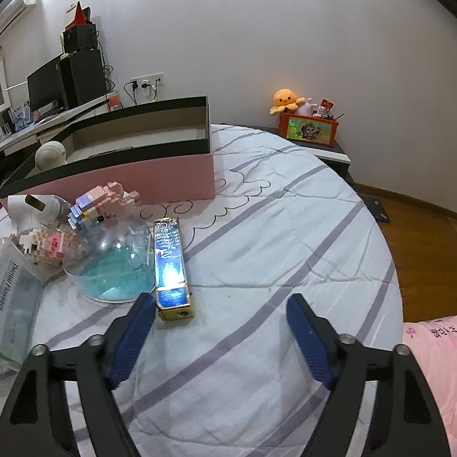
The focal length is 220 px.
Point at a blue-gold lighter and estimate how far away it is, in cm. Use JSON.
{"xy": [172, 288], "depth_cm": 12.4}
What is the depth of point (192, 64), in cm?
98.9
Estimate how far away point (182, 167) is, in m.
0.178
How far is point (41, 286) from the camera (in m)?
0.137
